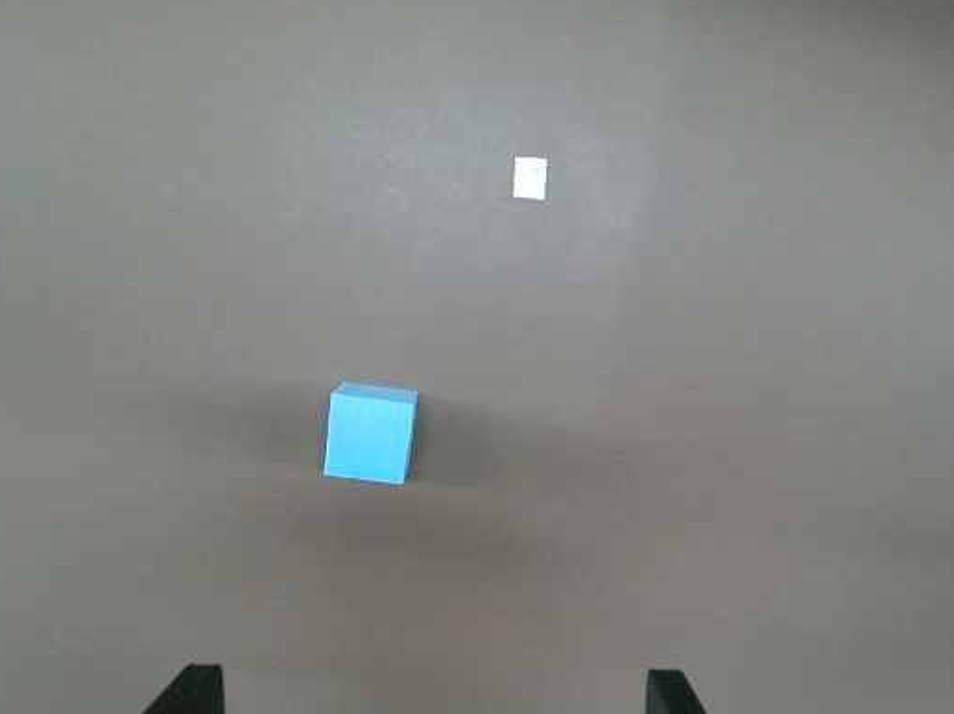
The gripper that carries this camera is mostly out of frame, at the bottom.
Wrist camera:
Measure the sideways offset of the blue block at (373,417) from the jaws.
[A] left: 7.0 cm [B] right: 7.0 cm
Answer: A
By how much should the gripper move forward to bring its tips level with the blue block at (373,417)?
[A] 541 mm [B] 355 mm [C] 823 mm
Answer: B
